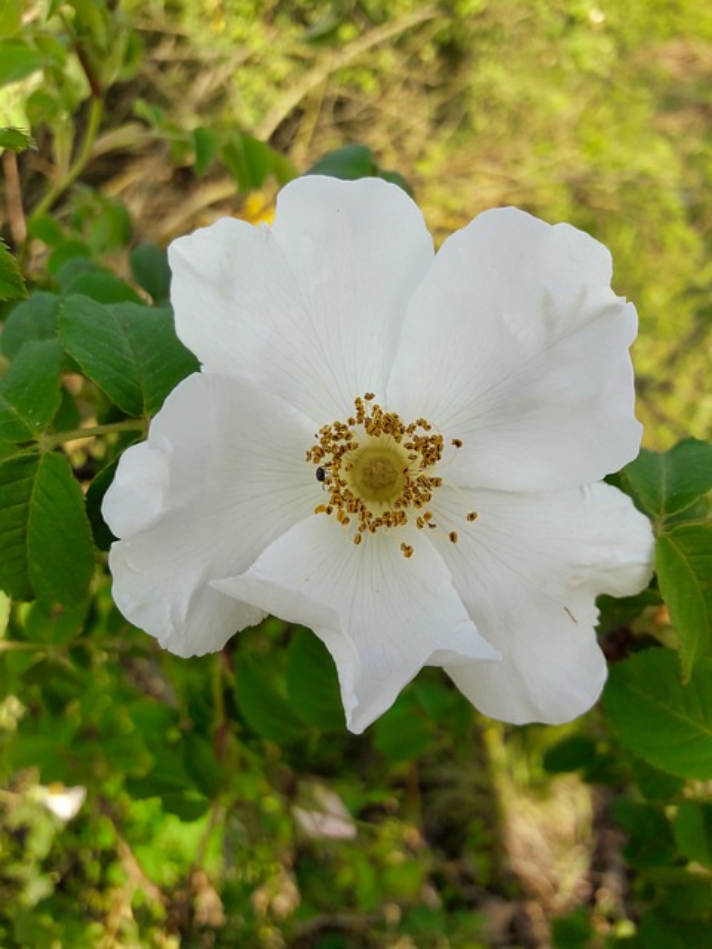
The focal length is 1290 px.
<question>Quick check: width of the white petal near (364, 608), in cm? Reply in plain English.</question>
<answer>3.2 centimetres, roughly.</answer>
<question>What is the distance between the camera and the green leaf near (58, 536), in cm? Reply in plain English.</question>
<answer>Approximately 16.2 centimetres.</answer>
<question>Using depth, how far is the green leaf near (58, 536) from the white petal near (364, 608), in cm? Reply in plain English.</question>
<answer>Around 4.0 centimetres.</answer>
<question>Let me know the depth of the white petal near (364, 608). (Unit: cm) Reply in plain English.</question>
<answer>Roughly 16.7 centimetres.</answer>
